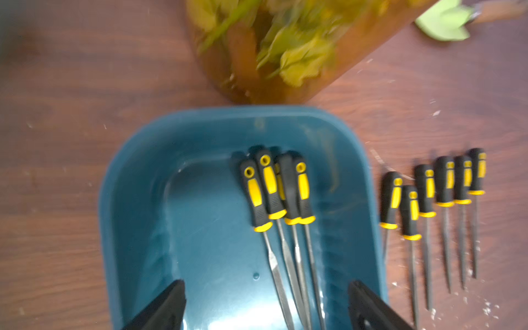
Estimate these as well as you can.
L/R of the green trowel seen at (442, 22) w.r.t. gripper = Right.
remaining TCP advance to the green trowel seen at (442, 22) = 10.3 inches.
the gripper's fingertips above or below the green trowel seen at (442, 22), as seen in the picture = Below.
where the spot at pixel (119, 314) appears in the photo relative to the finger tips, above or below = Below.
